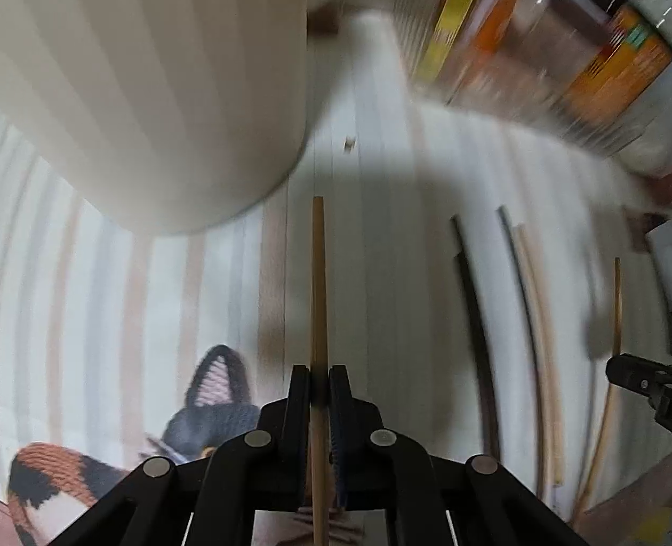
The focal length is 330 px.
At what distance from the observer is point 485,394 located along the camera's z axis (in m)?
0.17

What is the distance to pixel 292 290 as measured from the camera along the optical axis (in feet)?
0.58

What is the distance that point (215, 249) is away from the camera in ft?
0.58

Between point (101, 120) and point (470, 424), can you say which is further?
point (470, 424)

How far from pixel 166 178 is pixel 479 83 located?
22.9cm

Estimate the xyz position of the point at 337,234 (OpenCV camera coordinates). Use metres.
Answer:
(0.001, -0.022, 0.189)

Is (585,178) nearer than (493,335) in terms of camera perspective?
No

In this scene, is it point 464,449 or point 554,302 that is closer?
point 464,449

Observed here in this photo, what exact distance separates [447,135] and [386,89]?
59 millimetres

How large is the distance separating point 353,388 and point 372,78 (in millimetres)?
226

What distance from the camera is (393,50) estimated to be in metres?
0.24

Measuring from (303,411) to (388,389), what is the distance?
97 mm

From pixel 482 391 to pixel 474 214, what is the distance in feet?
0.38

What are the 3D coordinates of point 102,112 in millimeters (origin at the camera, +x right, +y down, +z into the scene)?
(-75, -54, 78)

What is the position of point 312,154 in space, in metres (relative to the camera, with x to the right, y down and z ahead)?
(-0.014, -0.077, 0.201)

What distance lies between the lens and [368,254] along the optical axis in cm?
18.8

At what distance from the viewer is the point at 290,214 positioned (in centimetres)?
18.9

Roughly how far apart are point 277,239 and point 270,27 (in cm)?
11.5

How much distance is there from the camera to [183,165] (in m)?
0.12

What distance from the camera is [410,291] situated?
0.609 feet

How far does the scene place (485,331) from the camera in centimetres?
18.5

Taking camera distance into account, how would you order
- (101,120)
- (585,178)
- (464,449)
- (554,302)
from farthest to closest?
(585,178)
(554,302)
(464,449)
(101,120)

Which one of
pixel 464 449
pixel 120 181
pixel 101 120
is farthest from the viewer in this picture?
pixel 464 449
